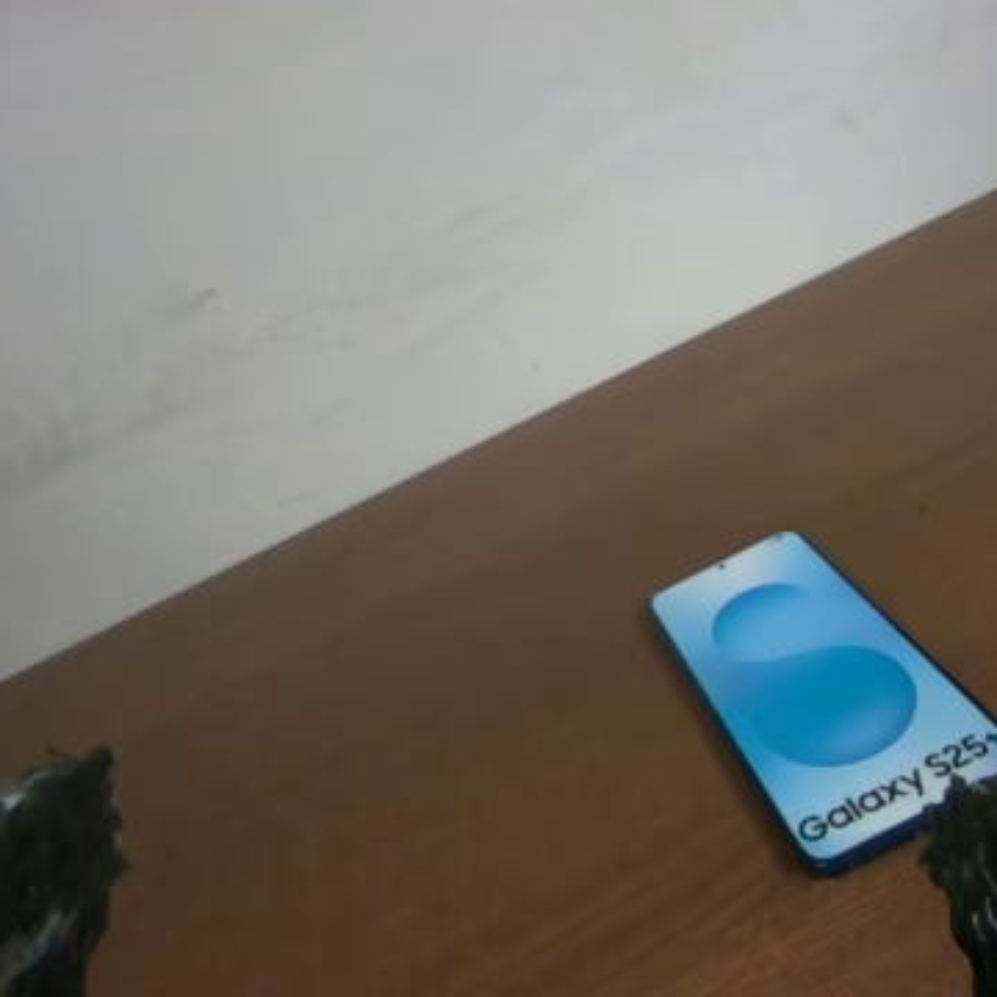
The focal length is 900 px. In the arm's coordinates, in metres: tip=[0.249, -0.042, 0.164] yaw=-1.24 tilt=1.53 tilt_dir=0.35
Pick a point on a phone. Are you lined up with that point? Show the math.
Phone: at (854, 721)
Spot straight below the gripper: below the image
Error right in the image: about 0.044 m
Error up in the image: about 0.163 m
Image right, in the arm's axes = (cos(yaw), sin(yaw)) = (cos(-1.24), sin(-1.24)) = (0.325, -0.946)
Image up, in the arm's axes = (-sin(yaw), cos(yaw)) = (0.946, 0.325)
Move = error right * image right + error up * image up = 0.044 * (0.325, -0.946) + 0.163 * (0.946, 0.325) = (0.168, 0.011) m
New position = tip + move = (0.249, -0.042) + (0.168, 0.011) = (0.417, -0.031) m
Distance to move = sqrt(0.168^2 + 0.011^2) = 0.168 m
Lined up (within 0.02 m)? 0.168 >= 0.02, so no
